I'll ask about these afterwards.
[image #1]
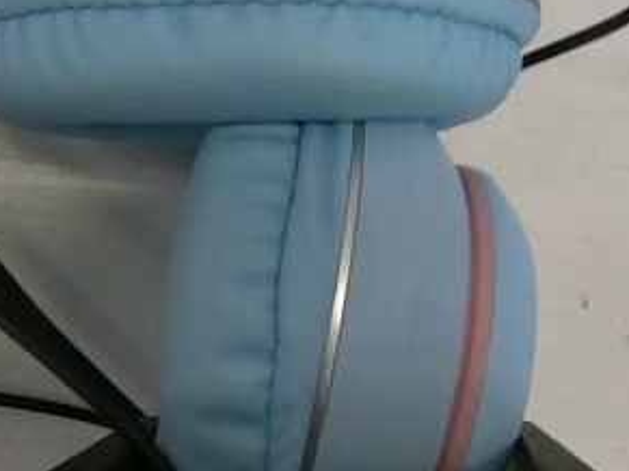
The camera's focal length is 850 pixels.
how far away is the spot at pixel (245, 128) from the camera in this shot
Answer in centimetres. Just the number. 11.7
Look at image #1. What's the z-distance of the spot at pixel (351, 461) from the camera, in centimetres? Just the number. 11.1
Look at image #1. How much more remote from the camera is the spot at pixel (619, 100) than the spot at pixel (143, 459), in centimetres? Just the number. 8.2
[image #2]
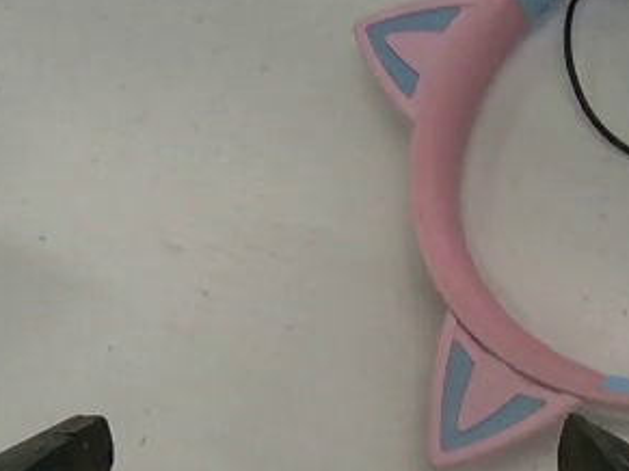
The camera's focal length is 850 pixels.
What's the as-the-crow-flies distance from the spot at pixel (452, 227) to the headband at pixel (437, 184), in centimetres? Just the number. 1.6
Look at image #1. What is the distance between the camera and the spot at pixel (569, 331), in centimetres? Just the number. 20.7
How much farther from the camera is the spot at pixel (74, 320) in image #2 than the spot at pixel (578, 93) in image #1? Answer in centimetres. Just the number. 14.4
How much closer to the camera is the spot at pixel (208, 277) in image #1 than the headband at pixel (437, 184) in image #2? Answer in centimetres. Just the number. 18.5
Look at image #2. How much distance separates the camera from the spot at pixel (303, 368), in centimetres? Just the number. 31.6
